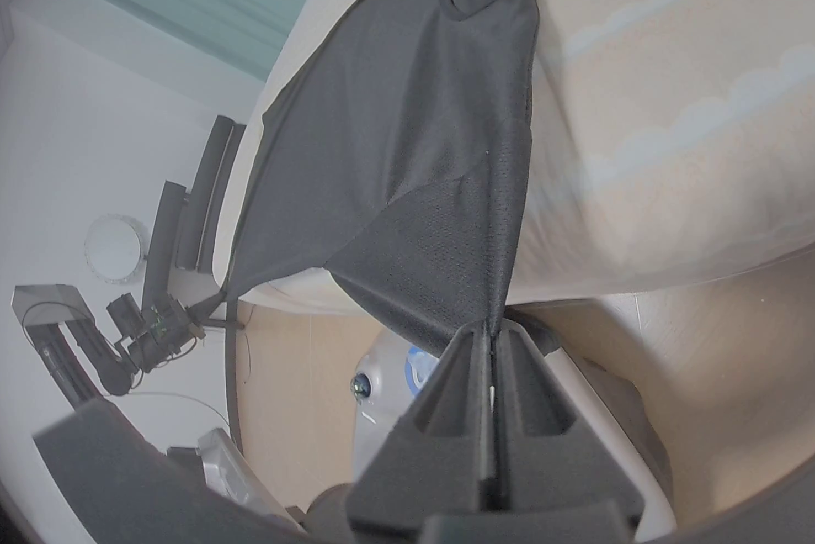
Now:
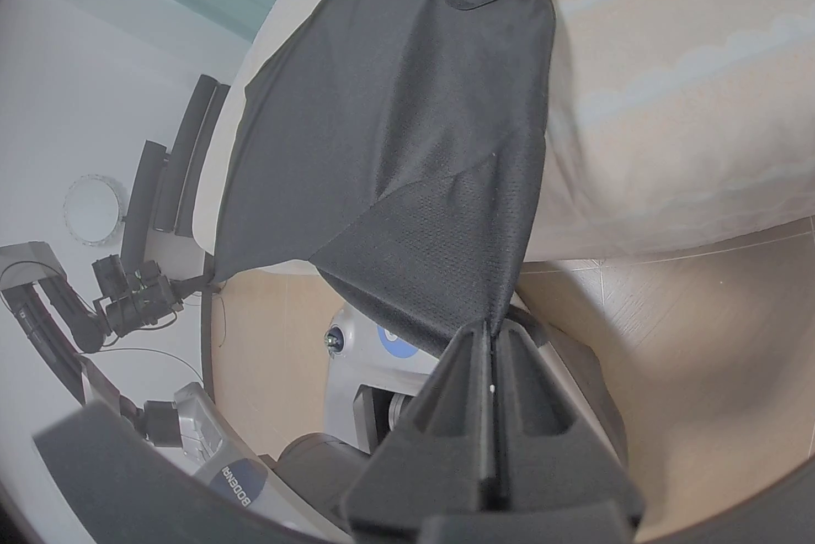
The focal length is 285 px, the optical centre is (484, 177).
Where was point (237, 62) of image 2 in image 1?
[252, 101]
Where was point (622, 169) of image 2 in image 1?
[677, 219]
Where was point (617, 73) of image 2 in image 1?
[662, 108]
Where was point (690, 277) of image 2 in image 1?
[730, 298]
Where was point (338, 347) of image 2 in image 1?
[365, 394]
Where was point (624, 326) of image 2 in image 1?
[664, 355]
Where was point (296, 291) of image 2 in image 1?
[320, 331]
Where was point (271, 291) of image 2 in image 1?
[295, 329]
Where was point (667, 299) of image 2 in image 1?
[708, 323]
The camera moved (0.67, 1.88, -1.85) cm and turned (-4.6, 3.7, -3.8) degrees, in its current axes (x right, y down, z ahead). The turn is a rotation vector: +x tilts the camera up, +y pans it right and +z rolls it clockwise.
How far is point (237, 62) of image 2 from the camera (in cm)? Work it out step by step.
Match in image 1: (252, 101)
Lens distortion: too large to triangulate
Depth ~ 182.3 cm
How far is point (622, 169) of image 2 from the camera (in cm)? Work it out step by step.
Match in image 1: (677, 219)
Lens distortion: too large to triangulate
Depth ~ 13.6 cm
